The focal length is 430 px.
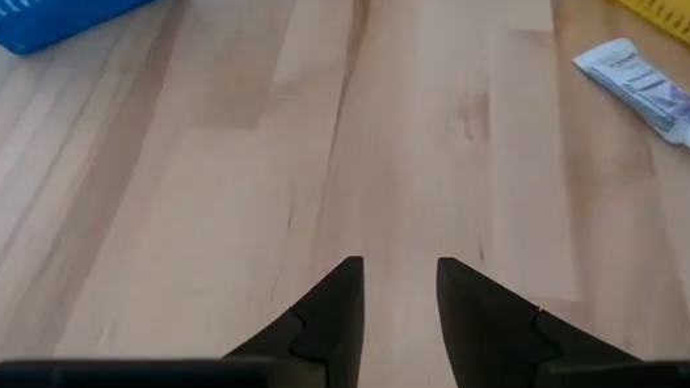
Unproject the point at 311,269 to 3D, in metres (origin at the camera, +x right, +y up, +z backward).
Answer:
(-0.017, -0.038, -0.214)

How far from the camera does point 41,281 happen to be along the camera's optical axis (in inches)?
8.62

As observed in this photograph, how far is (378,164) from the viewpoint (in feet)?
0.794

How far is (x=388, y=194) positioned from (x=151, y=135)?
14.8cm

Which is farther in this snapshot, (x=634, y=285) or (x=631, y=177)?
(x=631, y=177)

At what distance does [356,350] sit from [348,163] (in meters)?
0.165

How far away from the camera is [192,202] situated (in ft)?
0.778

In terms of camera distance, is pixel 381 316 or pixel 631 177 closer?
pixel 381 316

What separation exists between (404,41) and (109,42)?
0.674 ft

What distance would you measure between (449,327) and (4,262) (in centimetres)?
24.0

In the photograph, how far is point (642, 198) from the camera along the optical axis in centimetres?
22.2

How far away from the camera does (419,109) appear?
26.0 centimetres

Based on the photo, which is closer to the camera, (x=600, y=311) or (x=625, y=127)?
(x=600, y=311)

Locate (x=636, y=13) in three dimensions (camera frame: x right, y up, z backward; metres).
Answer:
(0.206, 0.127, -0.291)

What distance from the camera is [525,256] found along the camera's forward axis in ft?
0.689

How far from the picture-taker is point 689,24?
267mm

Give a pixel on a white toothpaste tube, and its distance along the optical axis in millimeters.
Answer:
(656, 97), 239 millimeters

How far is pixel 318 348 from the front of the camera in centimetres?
6.2
